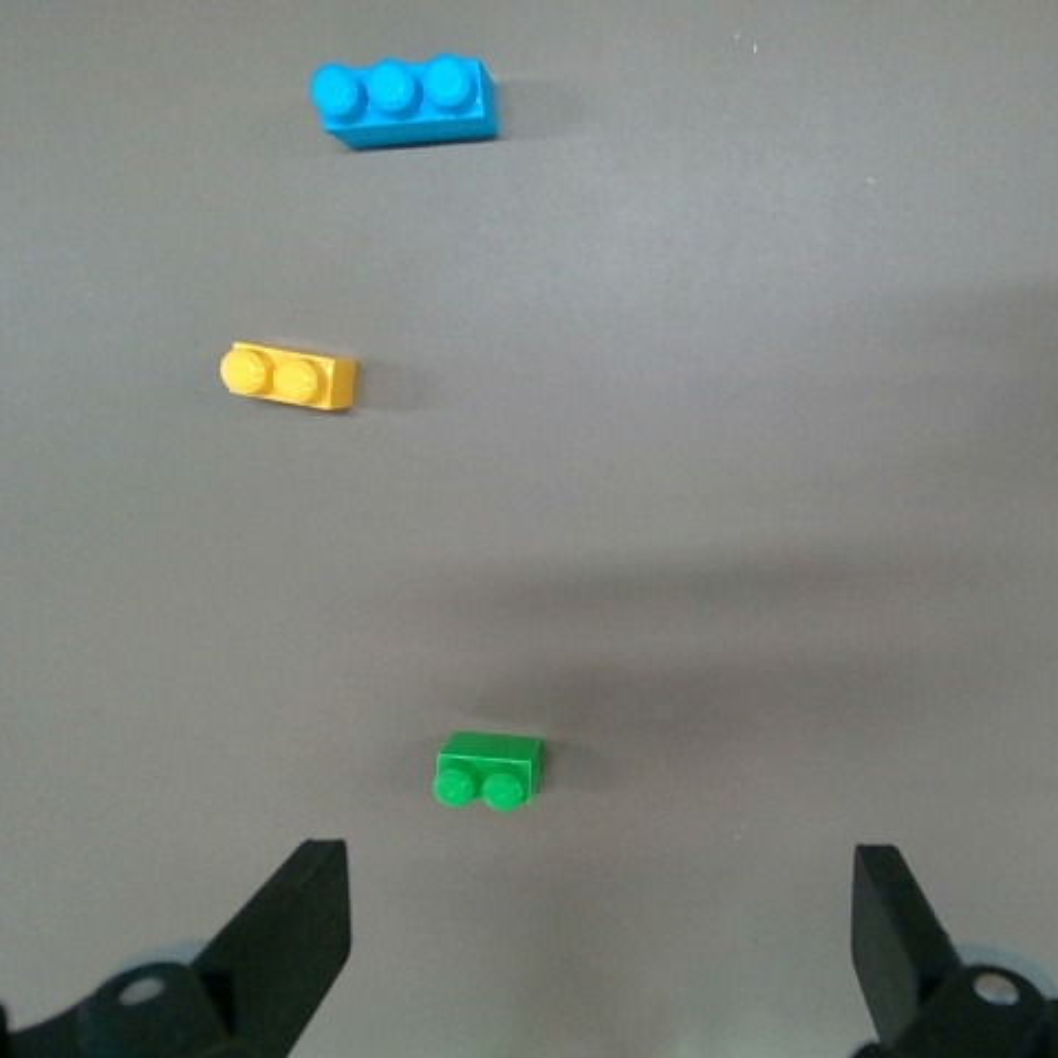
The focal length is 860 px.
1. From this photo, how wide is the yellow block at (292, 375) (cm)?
3.4 cm.
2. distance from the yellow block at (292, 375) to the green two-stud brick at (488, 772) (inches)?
10.8 in.
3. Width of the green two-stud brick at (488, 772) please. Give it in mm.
47 mm.
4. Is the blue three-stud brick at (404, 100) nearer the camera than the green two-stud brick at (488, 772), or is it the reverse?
The blue three-stud brick.
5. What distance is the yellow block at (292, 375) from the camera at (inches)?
19.7 in.
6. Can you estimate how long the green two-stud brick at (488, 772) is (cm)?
6.8 cm.
